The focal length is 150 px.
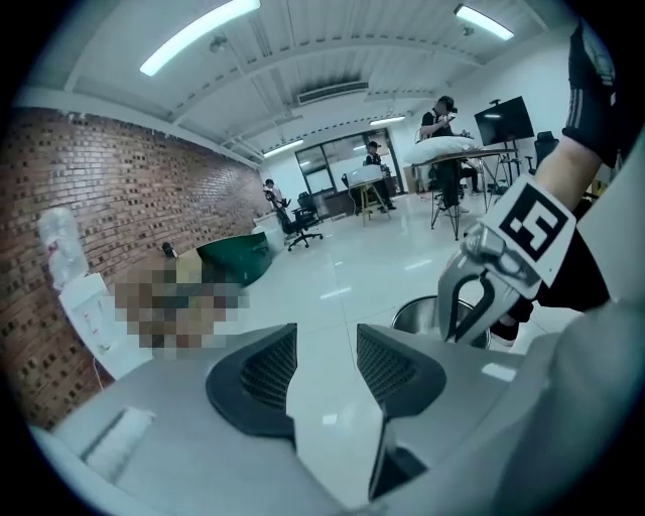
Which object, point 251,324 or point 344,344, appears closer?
point 344,344

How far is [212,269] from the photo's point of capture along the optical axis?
1408 millimetres

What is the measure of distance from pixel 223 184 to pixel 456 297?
3.46 metres

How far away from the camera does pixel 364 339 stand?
90mm

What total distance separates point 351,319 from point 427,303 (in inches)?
19.30

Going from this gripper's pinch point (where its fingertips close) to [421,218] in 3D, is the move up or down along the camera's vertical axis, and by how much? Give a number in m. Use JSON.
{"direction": "up", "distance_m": 0.573}

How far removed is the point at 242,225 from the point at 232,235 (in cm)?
47.8

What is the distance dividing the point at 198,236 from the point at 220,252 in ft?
2.13

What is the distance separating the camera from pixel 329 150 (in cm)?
433.1

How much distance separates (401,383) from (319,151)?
5415mm

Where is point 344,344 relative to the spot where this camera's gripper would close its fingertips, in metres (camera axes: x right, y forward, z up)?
(0.087, 0.561, -0.388)

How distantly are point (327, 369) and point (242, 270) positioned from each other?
1.58 meters

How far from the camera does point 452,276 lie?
145mm

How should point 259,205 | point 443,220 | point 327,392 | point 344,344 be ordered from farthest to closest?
point 259,205, point 443,220, point 344,344, point 327,392

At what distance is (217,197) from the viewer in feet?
7.44

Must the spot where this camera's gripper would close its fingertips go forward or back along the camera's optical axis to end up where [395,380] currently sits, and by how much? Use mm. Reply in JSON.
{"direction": "back", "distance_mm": 51}

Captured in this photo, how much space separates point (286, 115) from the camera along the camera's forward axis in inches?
99.96

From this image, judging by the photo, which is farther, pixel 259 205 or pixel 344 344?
pixel 259 205

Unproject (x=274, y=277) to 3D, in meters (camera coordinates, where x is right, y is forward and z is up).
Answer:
(-0.606, 1.786, -0.295)

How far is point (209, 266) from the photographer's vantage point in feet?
4.52

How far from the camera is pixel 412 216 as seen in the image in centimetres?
221.6

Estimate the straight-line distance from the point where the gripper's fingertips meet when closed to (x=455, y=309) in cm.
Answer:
15.1

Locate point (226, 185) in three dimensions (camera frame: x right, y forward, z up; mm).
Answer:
(-1969, 2600, 1355)

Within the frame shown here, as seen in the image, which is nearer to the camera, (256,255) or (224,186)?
(256,255)

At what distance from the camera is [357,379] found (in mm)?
490

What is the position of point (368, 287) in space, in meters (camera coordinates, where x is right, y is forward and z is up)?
(0.304, 1.020, -0.239)

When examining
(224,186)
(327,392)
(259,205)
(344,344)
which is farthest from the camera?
(259,205)
